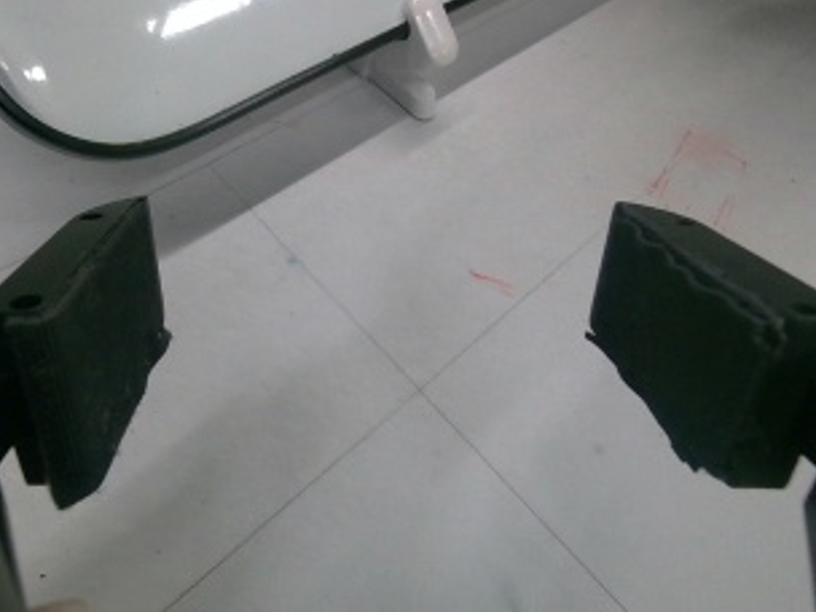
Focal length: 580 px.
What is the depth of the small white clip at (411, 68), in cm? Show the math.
Physical size ≈ 3.3 cm
Opposite edges: (391, 97), (447, 18)
Size in pixels = sqrt((447 - 391)^2 + (97 - 18)^2) = 97 px
Depth = focal length * physical size / size in pixels = 580 * 3.3 / 97 = 19.7 cm
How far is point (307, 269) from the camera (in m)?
0.16
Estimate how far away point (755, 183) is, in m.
0.21
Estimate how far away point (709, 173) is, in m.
0.21
